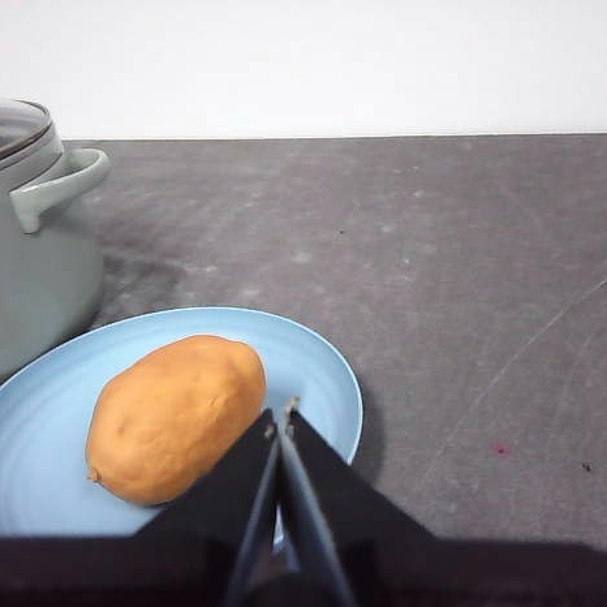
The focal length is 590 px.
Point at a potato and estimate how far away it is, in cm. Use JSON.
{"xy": [169, 416], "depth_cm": 25.3}
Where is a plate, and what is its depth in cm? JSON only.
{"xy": [16, 482], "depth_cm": 28.8}
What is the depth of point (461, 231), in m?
0.49
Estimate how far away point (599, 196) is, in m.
0.52
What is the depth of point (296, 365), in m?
0.34
